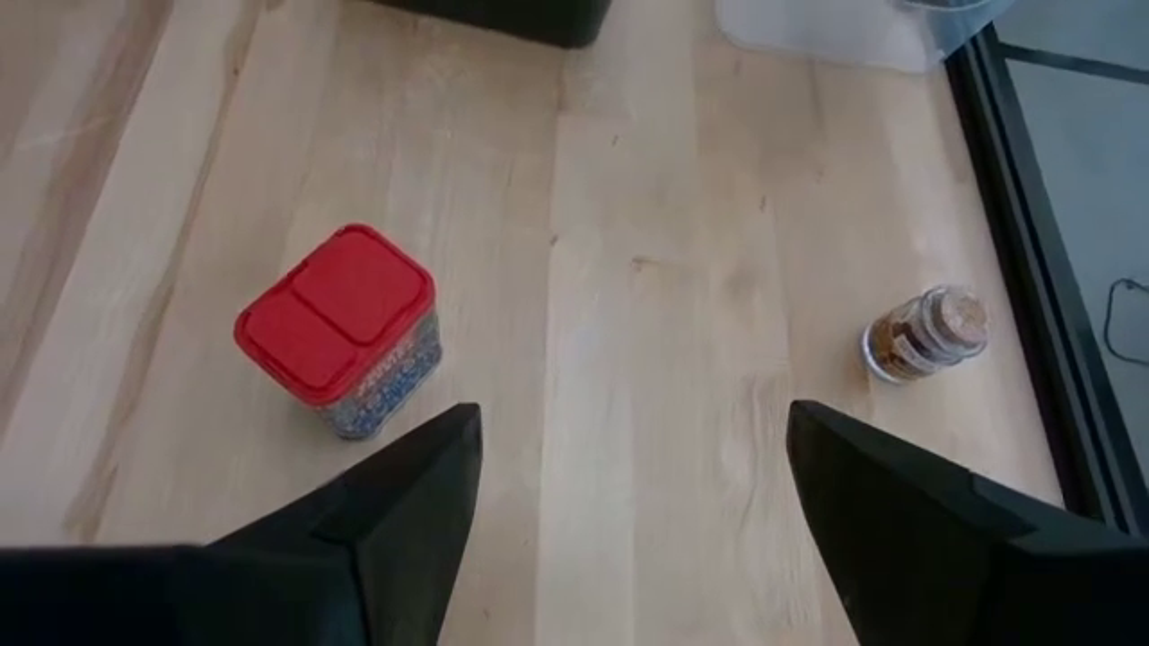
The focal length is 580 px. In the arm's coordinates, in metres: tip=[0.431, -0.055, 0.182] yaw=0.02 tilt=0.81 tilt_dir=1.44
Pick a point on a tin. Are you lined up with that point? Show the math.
Tin: at (342, 332)
Spot straight below the gripper: (540, 528)
Gap right in the picture ≈ -0.081 m
Gap up in the picture ≈ 0.057 m
Picture right, in the arm's axes = (cos(yaw), sin(yaw)) = (cos(0.02), sin(0.02)) = (1.000, 0.020)
Picture up, in the arm's axes = (-sin(yaw), cos(yaw)) = (-0.020, 1.000)
Move = gap right · picture right + gap up · picture up = -0.081 · (1.000, 0.020) + 0.057 · (-0.020, 1.000) = (-0.082, 0.055) m
Target = tip + move = (0.431, -0.055) + (-0.082, 0.055) = (0.349, 0.000) m
Length of the move = √((-0.082)² + 0.055²) = 0.099 m
Lined up (within 0.02 m)? 0.099 ≥ 0.02, so no
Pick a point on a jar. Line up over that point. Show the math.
Jar: at (925, 336)
Spot straight below the gripper: (540, 528)
Gap right in the picture ≈ 0.193 m
Gap up in the picture ≈ 0.091 m
Picture right, in the arm's axes = (cos(yaw), sin(yaw)) = (cos(0.02), sin(0.02)) = (1.000, 0.020)
Picture up, in the arm's axes = (-sin(yaw), cos(yaw)) = (-0.020, 1.000)
Move = gap right · picture right + gap up · picture up = 0.193 · (1.000, 0.020) + 0.091 · (-0.020, 1.000) = (0.191, 0.095) m
Target = tip + move = (0.431, -0.055) + (0.191, 0.095) = (0.622, 0.040) m
Length of the move = √(0.191² + 0.095²) = 0.213 m
Lined up before moving (within 0.02 m)? 0.213 ≥ 0.02, so no
